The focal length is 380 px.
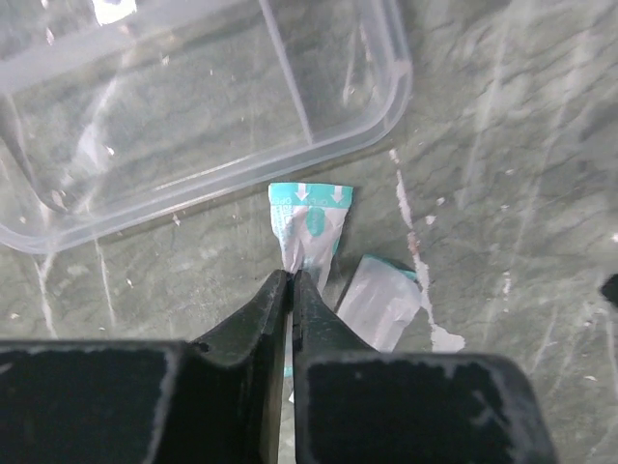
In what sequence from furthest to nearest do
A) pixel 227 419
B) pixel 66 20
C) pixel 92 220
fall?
pixel 92 220, pixel 66 20, pixel 227 419

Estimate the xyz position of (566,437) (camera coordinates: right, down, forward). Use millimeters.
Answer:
(137, 107, 198)

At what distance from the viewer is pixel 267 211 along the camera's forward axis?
156 mm

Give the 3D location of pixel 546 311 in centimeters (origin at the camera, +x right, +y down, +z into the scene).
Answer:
(10.9, 3.5, 17.2)

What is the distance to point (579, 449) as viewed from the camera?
20.1 centimetres

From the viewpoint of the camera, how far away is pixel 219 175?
15.1cm

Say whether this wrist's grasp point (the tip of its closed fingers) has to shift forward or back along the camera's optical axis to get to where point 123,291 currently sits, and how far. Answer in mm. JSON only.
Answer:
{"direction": "forward", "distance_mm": 20}

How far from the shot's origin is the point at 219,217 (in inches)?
6.18

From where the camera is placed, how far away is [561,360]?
0.595 feet

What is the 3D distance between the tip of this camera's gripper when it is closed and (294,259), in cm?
1.2

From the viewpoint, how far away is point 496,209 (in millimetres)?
155

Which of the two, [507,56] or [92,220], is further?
[92,220]

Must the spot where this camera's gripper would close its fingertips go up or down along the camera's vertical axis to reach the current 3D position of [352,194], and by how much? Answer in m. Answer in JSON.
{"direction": "up", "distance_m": 0.035}

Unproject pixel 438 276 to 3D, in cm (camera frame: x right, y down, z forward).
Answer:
(5.8, 1.9, 16.6)

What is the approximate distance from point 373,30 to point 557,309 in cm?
14.6

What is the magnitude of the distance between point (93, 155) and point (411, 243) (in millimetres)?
134

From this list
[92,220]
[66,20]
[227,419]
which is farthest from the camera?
[92,220]

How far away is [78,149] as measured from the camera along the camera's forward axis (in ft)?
0.484

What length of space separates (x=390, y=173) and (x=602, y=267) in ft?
0.344

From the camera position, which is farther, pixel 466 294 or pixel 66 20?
pixel 466 294

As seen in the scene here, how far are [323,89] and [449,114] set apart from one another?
0.049 m

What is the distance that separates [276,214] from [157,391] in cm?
11.1

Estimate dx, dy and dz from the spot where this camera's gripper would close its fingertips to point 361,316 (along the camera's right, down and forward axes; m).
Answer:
(0.022, 0.017, 0.017)

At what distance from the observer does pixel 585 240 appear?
0.160m

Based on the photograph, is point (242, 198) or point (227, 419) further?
point (242, 198)

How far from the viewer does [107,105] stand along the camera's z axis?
142 millimetres

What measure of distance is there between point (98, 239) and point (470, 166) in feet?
0.517
